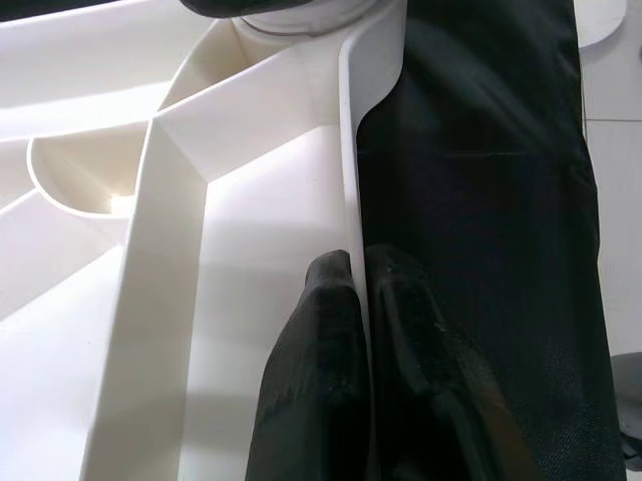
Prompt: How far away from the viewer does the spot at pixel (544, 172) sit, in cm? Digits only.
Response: 12.4

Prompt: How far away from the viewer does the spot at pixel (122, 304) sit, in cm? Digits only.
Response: 10.2

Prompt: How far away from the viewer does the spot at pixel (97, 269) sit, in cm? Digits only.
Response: 14.6

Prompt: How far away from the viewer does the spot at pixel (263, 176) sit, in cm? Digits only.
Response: 14.7

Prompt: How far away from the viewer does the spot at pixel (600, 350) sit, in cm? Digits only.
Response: 10.0

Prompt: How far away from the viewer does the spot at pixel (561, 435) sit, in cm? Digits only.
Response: 9.3

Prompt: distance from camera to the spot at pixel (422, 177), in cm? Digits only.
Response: 12.8

